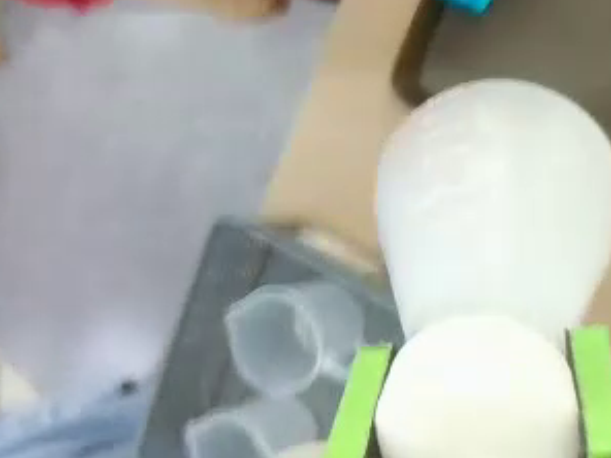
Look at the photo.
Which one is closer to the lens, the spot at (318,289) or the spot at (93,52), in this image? spot at (318,289)
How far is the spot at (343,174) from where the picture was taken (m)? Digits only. 0.8
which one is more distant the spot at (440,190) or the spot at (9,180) spot at (9,180)
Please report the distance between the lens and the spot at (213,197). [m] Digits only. 2.0
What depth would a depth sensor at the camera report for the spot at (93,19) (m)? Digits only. 2.2
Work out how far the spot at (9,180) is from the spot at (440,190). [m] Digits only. 2.5
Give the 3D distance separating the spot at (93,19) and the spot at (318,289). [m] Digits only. 1.8
